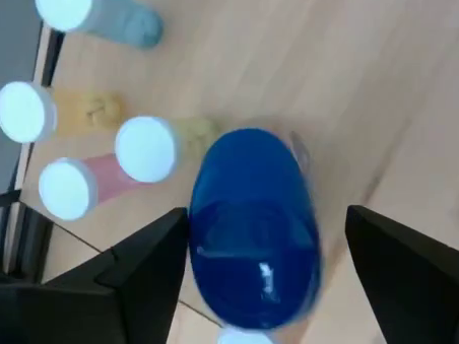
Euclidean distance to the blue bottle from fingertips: 2 cm.
